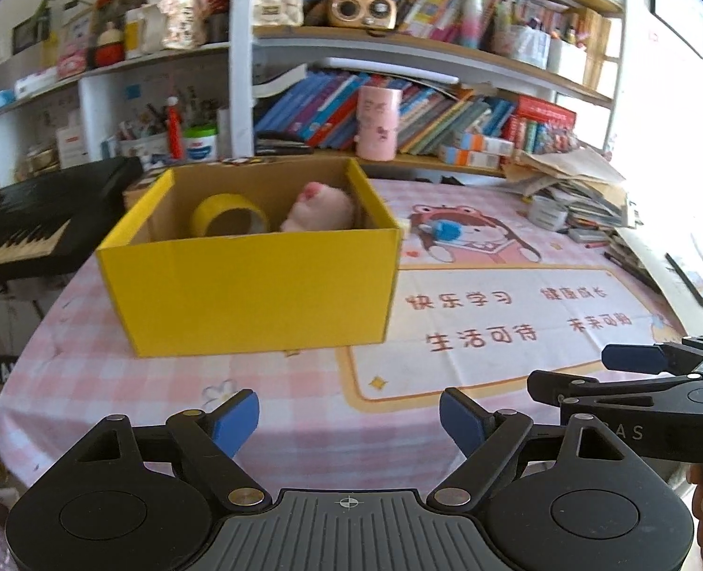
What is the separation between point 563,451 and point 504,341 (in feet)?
0.965

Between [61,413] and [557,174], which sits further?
[557,174]

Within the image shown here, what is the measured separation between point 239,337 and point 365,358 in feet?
0.370

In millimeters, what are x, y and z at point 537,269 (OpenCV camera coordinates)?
(276, -27, 471)

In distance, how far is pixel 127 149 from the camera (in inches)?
28.74

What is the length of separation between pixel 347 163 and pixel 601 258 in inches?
19.70

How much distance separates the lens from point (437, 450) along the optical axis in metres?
0.271

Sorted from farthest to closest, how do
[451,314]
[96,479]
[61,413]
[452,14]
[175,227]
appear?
[452,14] > [175,227] > [451,314] > [61,413] > [96,479]

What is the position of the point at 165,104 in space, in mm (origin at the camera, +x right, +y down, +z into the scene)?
(-522, -521, 798)

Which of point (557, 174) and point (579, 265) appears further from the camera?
point (557, 174)

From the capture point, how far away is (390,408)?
0.264m

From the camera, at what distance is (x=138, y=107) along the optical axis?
78.7cm

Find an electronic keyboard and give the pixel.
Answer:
(24, 229)

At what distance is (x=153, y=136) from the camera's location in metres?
0.729

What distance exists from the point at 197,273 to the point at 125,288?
66 mm

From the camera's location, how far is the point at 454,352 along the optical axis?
321 millimetres

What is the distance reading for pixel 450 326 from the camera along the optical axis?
0.352 metres

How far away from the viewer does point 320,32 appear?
560mm
